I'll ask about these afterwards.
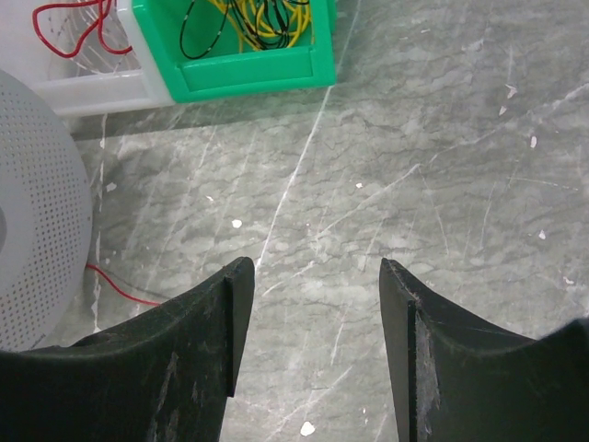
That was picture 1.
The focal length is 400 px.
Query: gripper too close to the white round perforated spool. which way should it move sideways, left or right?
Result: right
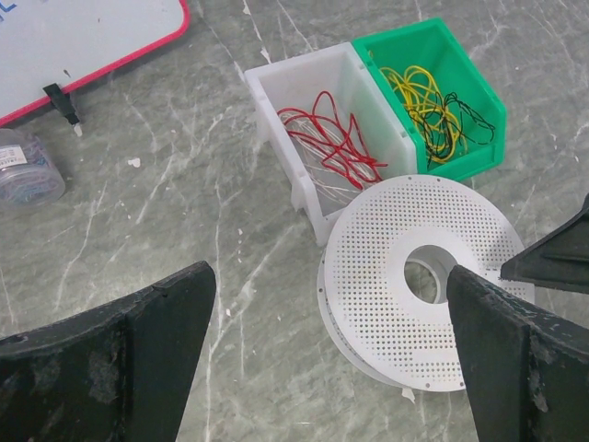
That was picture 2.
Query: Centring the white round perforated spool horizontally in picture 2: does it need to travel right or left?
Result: left
